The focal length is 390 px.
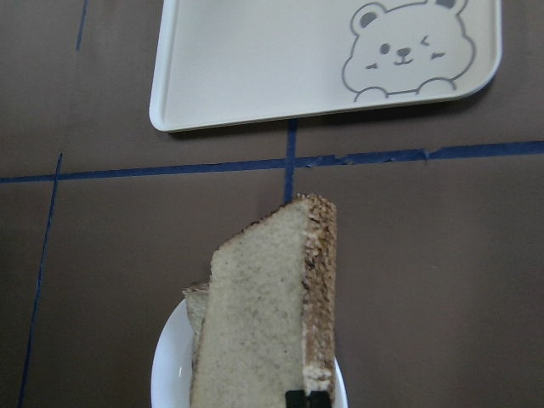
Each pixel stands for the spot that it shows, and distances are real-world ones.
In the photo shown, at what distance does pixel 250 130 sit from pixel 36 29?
1.798 feet

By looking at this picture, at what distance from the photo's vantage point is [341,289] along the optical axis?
33.6 centimetres

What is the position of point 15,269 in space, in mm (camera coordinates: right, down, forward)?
(-390, 102, 593)

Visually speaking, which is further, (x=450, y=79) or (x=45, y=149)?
(x=45, y=149)

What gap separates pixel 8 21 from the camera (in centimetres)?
77.2

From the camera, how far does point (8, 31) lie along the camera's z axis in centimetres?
76.6

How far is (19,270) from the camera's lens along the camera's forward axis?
588 mm

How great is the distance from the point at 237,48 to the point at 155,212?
0.212 m

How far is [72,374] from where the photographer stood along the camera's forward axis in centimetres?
48.8

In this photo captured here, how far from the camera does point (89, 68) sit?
58.7cm

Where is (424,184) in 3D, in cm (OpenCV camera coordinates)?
(12.3, -1.5, 31.8)

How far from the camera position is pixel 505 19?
309 mm

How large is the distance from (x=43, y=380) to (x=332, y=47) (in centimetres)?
54.2

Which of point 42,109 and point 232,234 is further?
point 42,109

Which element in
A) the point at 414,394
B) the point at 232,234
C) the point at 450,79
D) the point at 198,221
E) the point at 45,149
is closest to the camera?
the point at 414,394

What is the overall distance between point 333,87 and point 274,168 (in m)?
0.096

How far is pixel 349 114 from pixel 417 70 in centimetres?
6.7

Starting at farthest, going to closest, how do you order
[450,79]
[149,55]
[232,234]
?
[149,55]
[232,234]
[450,79]

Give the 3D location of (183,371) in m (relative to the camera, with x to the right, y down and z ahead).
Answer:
(-0.085, 0.159, 0.370)

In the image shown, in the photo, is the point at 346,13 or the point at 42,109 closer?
the point at 346,13

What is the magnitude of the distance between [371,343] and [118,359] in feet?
0.984

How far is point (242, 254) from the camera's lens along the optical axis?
18.9 cm

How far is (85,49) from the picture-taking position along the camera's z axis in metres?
0.603
